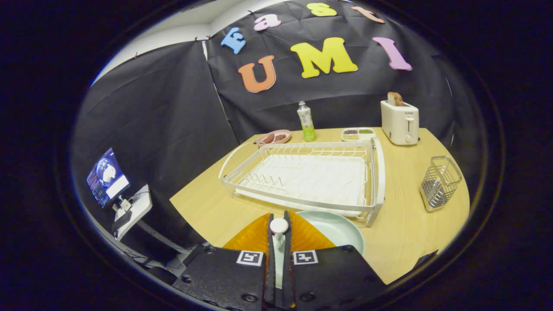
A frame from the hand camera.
Guess how far the spot at (227, 209) is from the lens. Give it in inches.
Its depth is about 14.2 in.

Guess how far the plate at (335, 229) is from the lens. Give it in inches.
Its depth is about 8.3 in.

Guess how far the dish rack at (302, 175) is from the lens. Give it in inches.
Its depth is about 16.1 in.

Guess how far the spot at (261, 58) is from the lens. Give it in inches.
Its depth is about 27.3 in.

Guess how far the spot at (252, 70) is from the lens. Give it in inches.
Its depth is about 30.4 in.

Guess how far the spot at (262, 109) is from the lens. Give it in inches.
Its depth is about 36.7 in.

Which is closer: the spot at (298, 96), the spot at (230, 199)?
The spot at (230, 199) is nearer the lens.

Tell me the distance between the camera and the spot at (324, 88). Give it in inches.
About 26.7 in.

